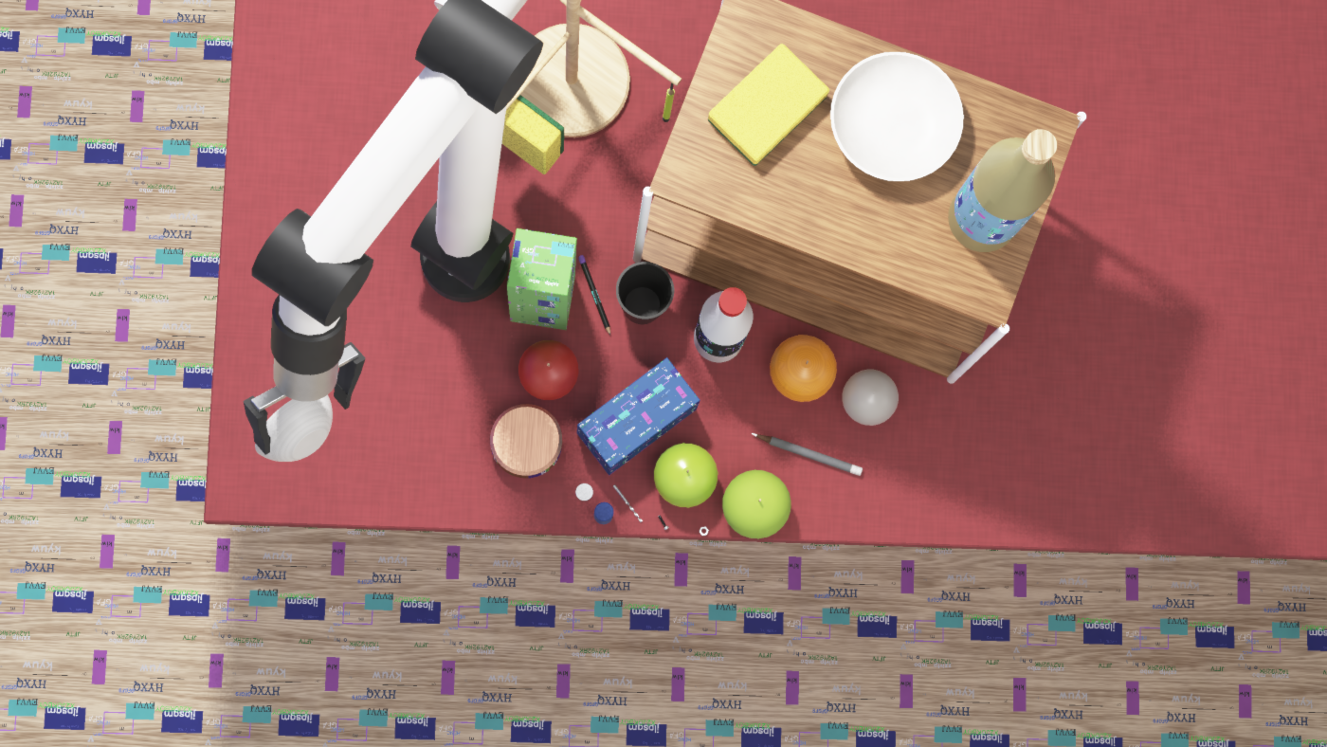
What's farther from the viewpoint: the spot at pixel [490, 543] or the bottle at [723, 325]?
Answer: spot at pixel [490, 543]
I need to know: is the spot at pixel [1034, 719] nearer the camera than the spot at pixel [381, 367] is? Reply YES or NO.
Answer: NO
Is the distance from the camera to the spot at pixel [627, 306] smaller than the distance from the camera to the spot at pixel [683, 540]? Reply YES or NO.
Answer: YES
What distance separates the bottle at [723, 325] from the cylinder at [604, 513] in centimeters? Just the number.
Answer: 27
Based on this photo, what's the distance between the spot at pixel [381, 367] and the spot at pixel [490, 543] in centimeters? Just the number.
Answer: 77
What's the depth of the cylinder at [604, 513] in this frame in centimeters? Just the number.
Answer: 272
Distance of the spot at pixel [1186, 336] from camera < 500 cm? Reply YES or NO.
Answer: YES
